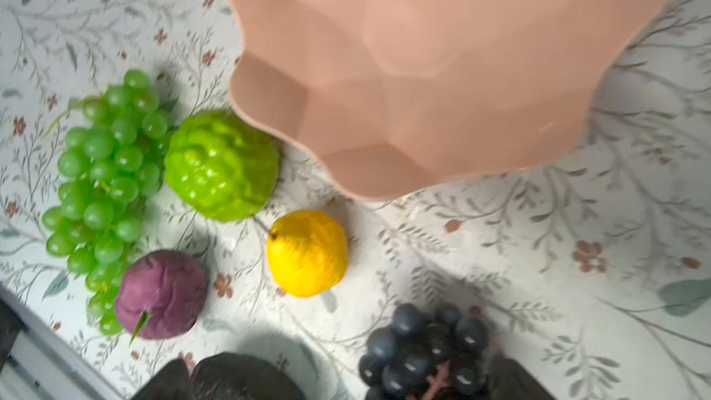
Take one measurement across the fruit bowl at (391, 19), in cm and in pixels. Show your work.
Real span ≈ 23.2 cm
Edges: (238, 19), (651, 19)
Span in pixels = 651 - 238 = 413 px
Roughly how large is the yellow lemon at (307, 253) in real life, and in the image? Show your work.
Real span ≈ 5.1 cm
Edges: (267, 253), (347, 253)
Span in pixels = 347 - 267 = 80 px
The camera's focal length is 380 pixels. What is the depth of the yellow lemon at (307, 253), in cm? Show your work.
Distance = focal length × real span / span in pixels = 380 × 5.1 / 80 = 24.2 cm
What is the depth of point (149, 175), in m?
0.297
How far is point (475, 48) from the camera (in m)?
0.245
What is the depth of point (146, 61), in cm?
34.1
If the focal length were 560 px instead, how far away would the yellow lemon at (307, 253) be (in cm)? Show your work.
Distance = focal length × real span / span in pixels = 560 × 5.1 / 80 = 35.7 cm
